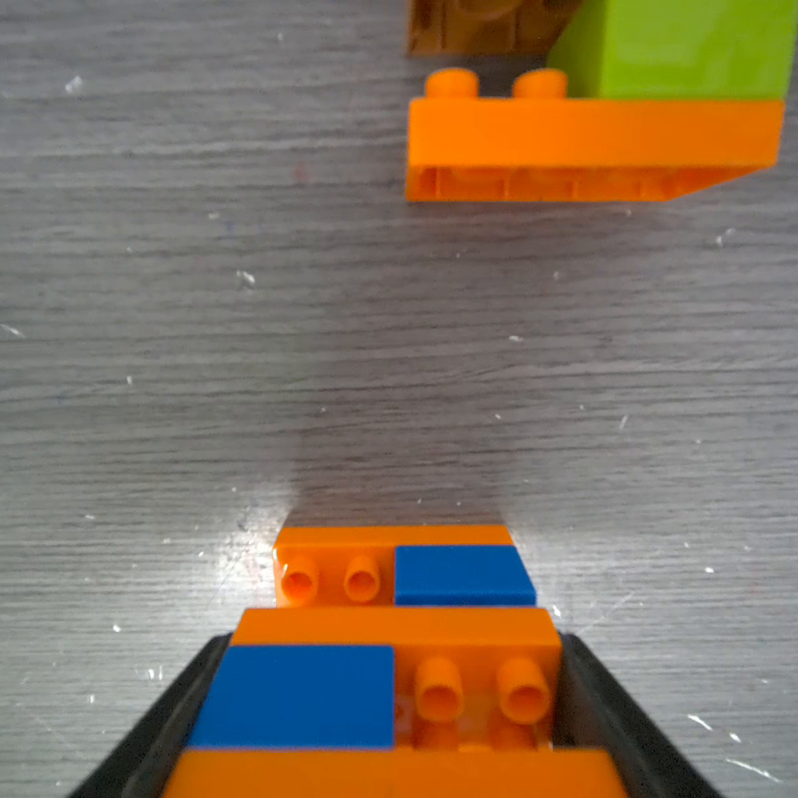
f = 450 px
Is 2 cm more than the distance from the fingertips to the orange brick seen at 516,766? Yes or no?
No.
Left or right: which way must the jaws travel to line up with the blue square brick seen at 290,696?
Left.
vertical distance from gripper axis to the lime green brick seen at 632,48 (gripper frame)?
Up by 10.3 cm.
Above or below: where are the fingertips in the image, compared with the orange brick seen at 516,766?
Above.
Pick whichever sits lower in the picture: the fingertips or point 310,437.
The fingertips.
